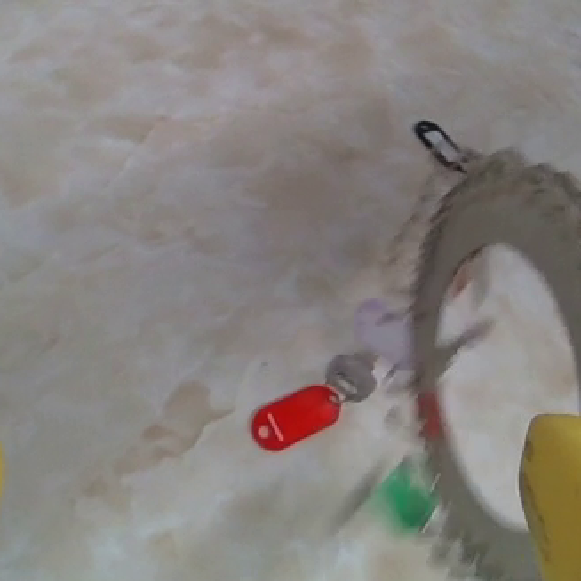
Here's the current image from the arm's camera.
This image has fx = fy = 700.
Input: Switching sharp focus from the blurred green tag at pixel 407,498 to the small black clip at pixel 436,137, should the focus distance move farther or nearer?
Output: farther
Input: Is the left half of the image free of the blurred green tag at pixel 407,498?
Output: yes
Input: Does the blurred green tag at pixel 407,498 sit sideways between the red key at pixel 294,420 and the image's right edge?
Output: yes
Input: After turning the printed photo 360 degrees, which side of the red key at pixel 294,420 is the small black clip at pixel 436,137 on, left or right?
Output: right
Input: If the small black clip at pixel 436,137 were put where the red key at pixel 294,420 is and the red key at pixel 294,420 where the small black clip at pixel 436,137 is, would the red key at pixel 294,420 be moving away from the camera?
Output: yes
